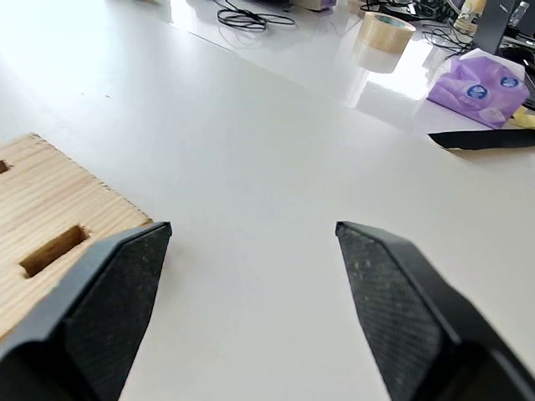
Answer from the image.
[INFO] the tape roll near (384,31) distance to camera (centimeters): 52
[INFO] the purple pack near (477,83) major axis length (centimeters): 13
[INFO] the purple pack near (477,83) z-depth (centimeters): 37
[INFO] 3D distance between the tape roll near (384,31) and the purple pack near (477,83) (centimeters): 25
